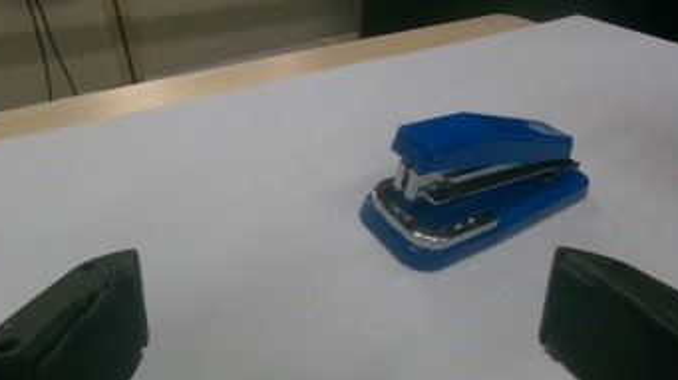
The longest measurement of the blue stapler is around 11 centimeters.
